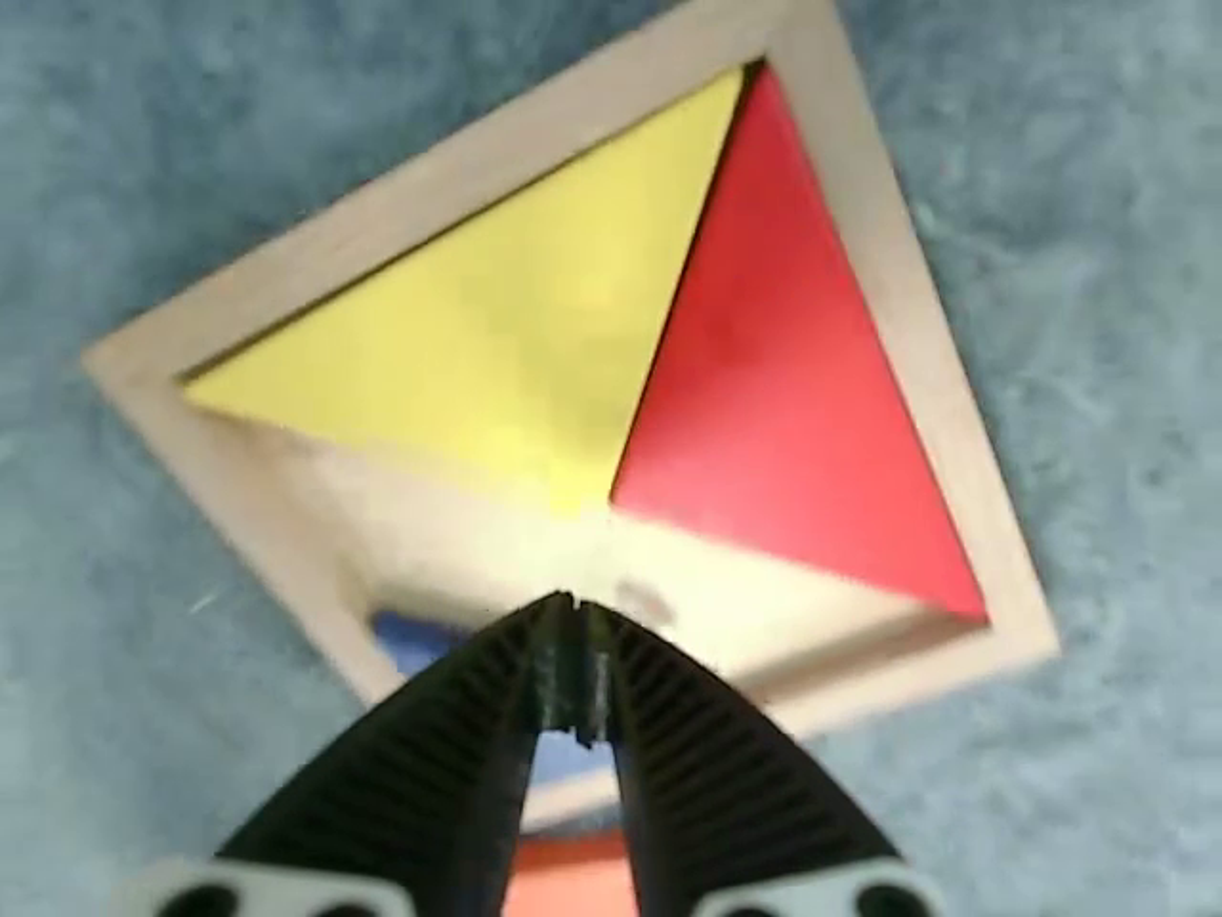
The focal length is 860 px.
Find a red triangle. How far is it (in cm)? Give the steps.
Location: (783, 423)
Edge pixels: (627, 440), (879, 340)
Size in the image = √((879 − 627)² + (440 − 340)²) = 271 px
Actual size ≈ 4.1 cm
Depth = focal length × actual size ÷ size in the image = 860 × 4.1 ÷ 271 = 13.0 cm
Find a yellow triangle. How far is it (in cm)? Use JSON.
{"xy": [499, 325], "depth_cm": 12.7}
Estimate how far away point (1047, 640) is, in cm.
15.3
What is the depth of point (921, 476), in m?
0.138
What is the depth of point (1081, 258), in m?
0.130
